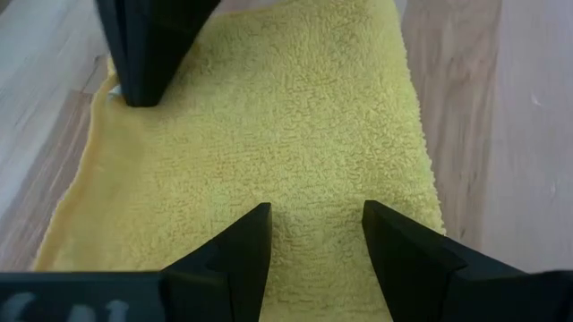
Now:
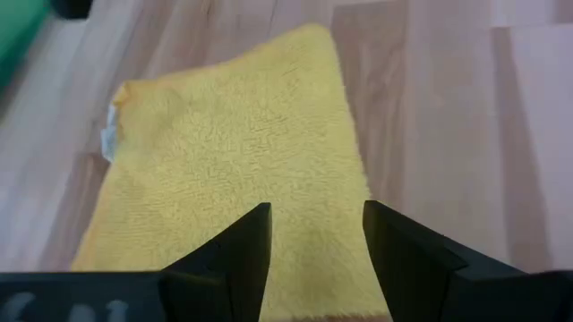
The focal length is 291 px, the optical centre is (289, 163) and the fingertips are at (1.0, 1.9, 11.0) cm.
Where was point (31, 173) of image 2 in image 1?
[9, 105]
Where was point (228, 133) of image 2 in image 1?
[259, 92]
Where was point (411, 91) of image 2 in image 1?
[502, 83]
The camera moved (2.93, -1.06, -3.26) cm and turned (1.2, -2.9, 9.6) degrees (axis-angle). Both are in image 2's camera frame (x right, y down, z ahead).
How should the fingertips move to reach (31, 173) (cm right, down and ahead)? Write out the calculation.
Match in image 1: (9, 105)
Lens distortion: small, but there's too little parallax to triangulate reliably
Depth by eye ≈ 20.9 cm
Right of the camera ≈ -18.8 cm
Down from the camera ≈ 0.7 cm
From the fingertips = (right, down, depth) − fingertips = (-18.8, 0.7, 20.9) − (1.0, 1.9, 11.0) = (-19.8, -1.2, 9.9) cm
Is that point where the fingertips would close? no
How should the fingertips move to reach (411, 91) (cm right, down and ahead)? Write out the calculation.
Match in image 1: (502, 83)
Lens distortion: small
Corrected for the turn = (502, 83) rotated by (-1.2, 2.9, -9.6) degrees = (507, 50)
Disparity in x = 507 − 411 = 96 px
Pixels from centre = 507 − 289 = 218 px
Depth = (focal length × move right − pixels from centre × move ahead) ÷ disparity = (291 × 2.93 − 218 × (-3.26)) ÷ 96 = (852.63 − (-710.68)) ÷ 96 = 1563.31 ÷ 96 = 16.3 cm
Right of the camera = (x − centre x) × depth ÷ focal length = (411 − 289) × 16.3 ÷ 291 = 6.8 cm
Down from the camera = (y − centre y) × depth ÷ focal length = (91 − 163) × 16.3 ÷ 291 = -4.0 cm
From the fingertips = (right, down, depth) − fingertips = (6.8, -4.0, 16.3) − (1.0, 1.9, 11.0) = (5.8, -5.9, 5.3) cm
Is that point where the fingertips would close? no
